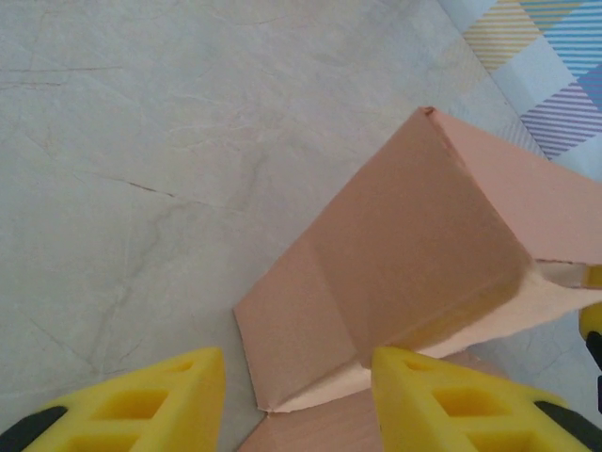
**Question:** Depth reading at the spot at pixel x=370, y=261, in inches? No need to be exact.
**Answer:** 4 inches

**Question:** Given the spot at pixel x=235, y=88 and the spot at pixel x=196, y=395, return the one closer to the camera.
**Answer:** the spot at pixel x=196, y=395

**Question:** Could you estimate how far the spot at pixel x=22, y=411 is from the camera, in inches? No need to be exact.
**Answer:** 4 inches

